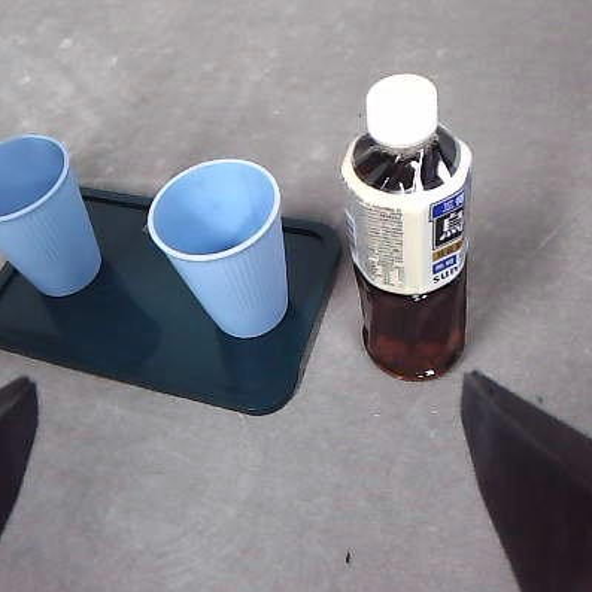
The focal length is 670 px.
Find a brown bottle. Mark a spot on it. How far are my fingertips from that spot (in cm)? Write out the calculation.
Where the fingertips would meet: pixel (254, 396), depth ≈ 12.3 cm
Brown bottle: pixel (406, 228), depth ≈ 31.7 cm
Forward = object depth - fingertip depth = 31.7 - 12.3 = 19.4 cm
Right of the fingertips ≈ 7.3 cm
Down from the fingertips ≈ -3.3 cm
Distance = √(forward² + right² + down²) = √(19.4² + 7.3² + (-3.3)²) = 21.0 cm
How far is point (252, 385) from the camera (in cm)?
44.6
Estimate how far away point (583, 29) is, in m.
0.61
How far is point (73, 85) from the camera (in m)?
0.71
